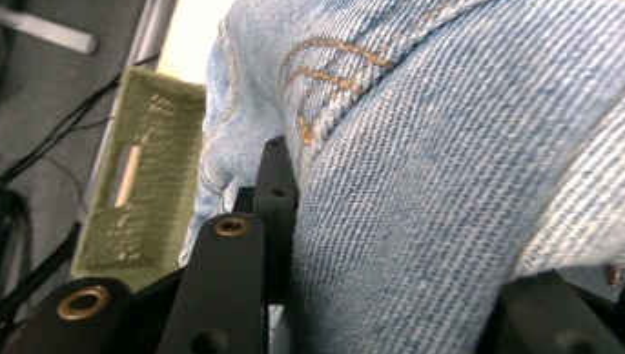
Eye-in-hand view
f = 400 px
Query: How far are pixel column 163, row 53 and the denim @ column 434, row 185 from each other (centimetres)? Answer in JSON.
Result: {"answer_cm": 59}
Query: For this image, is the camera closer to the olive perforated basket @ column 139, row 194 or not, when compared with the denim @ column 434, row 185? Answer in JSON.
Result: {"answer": false}
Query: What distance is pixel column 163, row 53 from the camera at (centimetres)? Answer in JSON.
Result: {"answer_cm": 57}
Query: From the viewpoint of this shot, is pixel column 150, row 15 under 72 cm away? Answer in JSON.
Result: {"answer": false}
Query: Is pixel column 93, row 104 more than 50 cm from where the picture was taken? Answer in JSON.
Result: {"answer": true}
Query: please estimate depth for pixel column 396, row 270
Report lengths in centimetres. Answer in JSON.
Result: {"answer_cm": 7}
